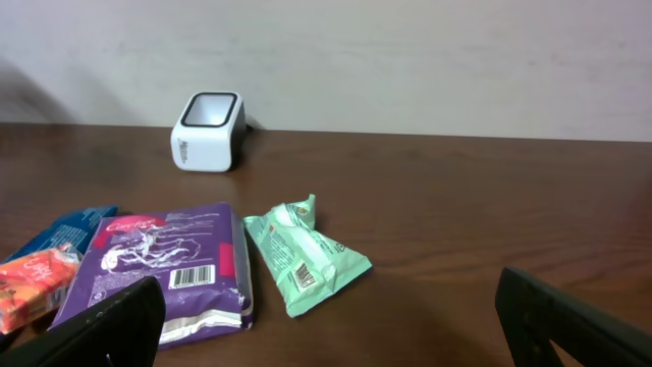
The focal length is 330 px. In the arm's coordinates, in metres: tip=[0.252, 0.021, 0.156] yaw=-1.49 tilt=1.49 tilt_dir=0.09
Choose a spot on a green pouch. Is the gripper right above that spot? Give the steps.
Green pouch: pixel (305, 254)
Spot straight below the gripper: below the image
Error right in the image ≈ -0.018 m
Error up in the image ≈ 0.158 m
Image right, in the arm's axes = (cos(yaw), sin(yaw)) = (cos(-1.49), sin(-1.49)) = (0.081, -0.997)
Image up, in the arm's axes = (-sin(yaw), cos(yaw)) = (0.997, 0.081)
Move = error right × image right + error up × image up = -0.018 × (0.081, -0.997) + 0.158 × (0.997, 0.081) = (0.156, 0.031) m
Target = tip + move = (0.252, 0.021) + (0.156, 0.031) = (0.408, 0.052) m
Length of the move = √(0.156² + 0.031²) = 0.159 m
Lined up (within 0.02 m)? 0.159 ≥ 0.02, so no
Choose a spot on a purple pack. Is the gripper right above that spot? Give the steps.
Purple pack: pixel (167, 267)
Spot straight below the gripper: below the image
Error right in the image ≈ -0.120 m
Error up in the image ≈ 0.119 m
Image right, in the arm's axes = (cos(yaw), sin(yaw)) = (cos(-1.49), sin(-1.49)) = (0.081, -0.997)
Image up, in the arm's axes = (-sin(yaw), cos(yaw)) = (0.997, 0.081)
Move = error right × image right + error up × image up = -0.120 × (0.081, -0.997) + 0.119 × (0.997, 0.081) = (0.109, 0.129) m
Target = tip + move = (0.252, 0.021) + (0.109, 0.129) = (0.361, 0.150) m
Length of the move = √(0.109² + 0.129²) = 0.169 m
Lined up (within 0.02 m)? 0.169 ≥ 0.02, so no
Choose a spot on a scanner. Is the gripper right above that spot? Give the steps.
Scanner: pixel (209, 129)
Spot straight below the gripper: below the image
Error right in the image ≈ -0.164 m
Error up in the image ≈ 0.372 m
Image right, in the arm's axes = (cos(yaw), sin(yaw)) = (cos(-1.49), sin(-1.49)) = (0.081, -0.997)
Image up, in the arm's axes = (-sin(yaw), cos(yaw)) = (0.997, 0.081)
Move = error right × image right + error up × image up = -0.164 × (0.081, -0.997) + 0.372 × (0.997, 0.081) = (0.358, 0.194) m
Target = tip + move = (0.252, 0.021) + (0.358, 0.194) = (0.610, 0.215) m
Length of the move = √(0.358² + 0.194²) = 0.407 m
Lined up (within 0.02 m)? 0.407 ≥ 0.02, so no
